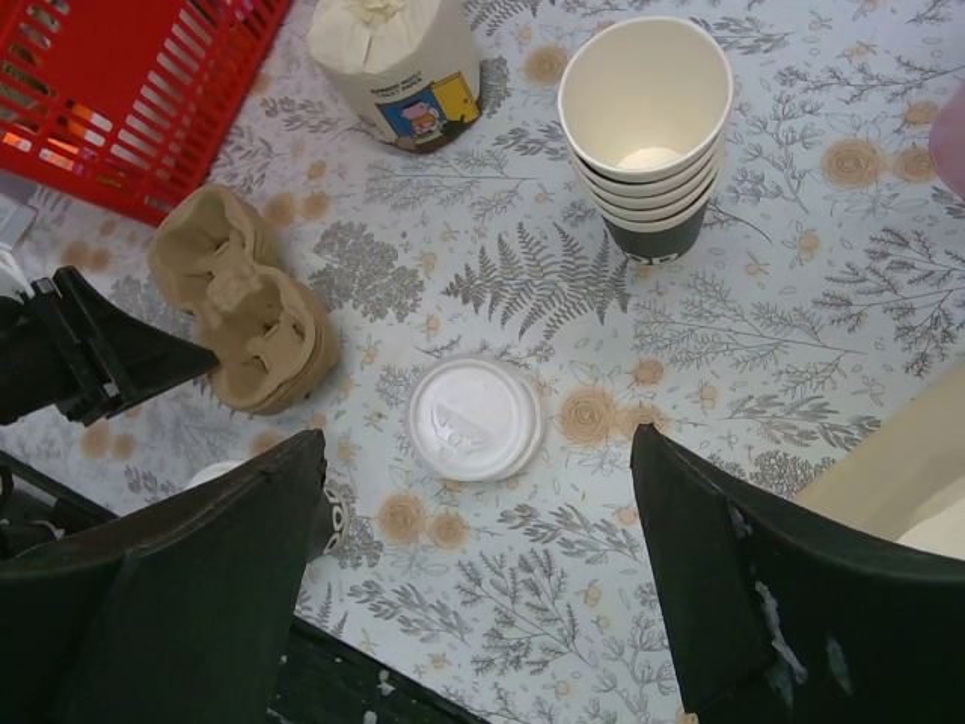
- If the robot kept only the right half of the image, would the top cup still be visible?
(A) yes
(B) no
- (A)
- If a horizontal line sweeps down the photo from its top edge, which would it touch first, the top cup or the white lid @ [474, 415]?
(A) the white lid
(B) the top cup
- (B)
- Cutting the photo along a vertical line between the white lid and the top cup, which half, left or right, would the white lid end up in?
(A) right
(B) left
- (B)
